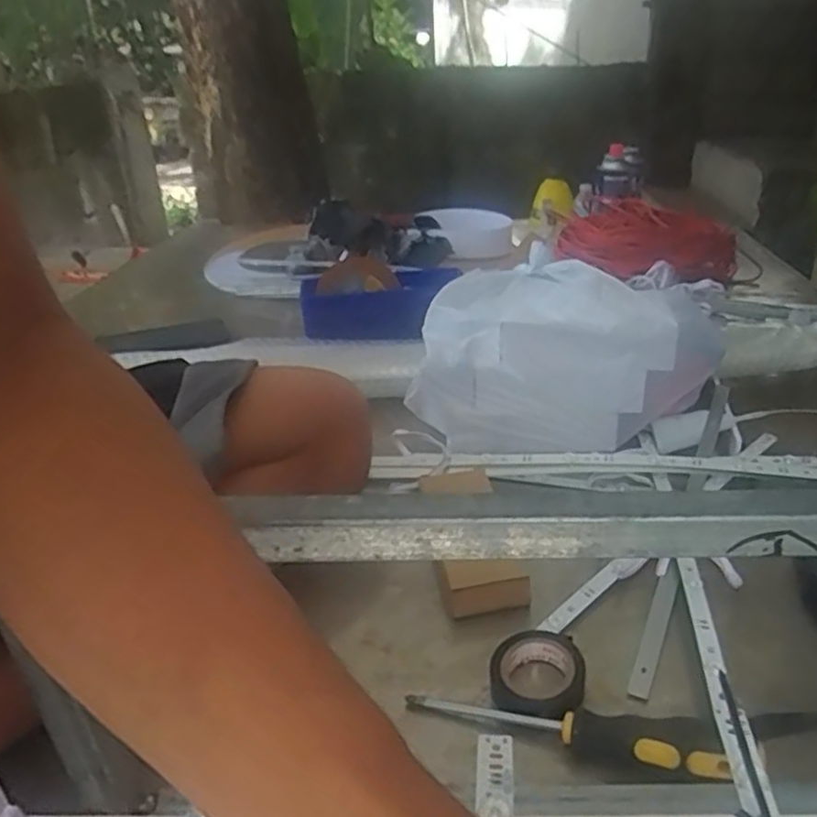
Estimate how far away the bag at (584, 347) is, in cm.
71.4
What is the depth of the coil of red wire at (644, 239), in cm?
121.2
